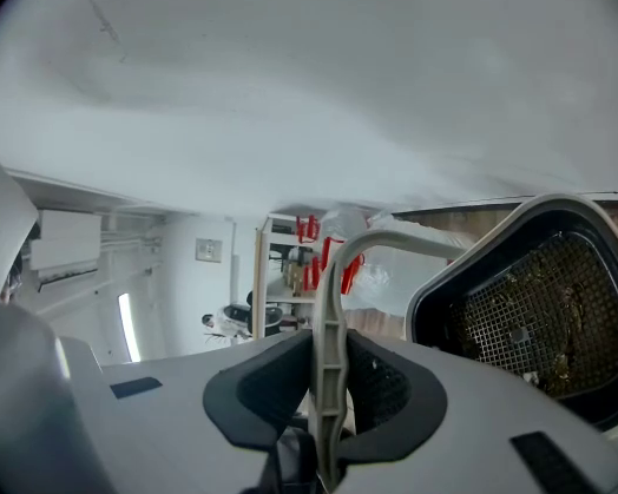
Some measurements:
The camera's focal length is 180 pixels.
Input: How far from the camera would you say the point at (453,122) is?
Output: ~167 mm.
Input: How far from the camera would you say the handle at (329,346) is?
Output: ~96 mm.
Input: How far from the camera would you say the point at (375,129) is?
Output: ~241 mm.
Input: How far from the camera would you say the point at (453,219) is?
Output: ~593 mm.
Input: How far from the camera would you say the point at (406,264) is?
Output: ~393 mm.
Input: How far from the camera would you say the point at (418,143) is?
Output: ~246 mm.
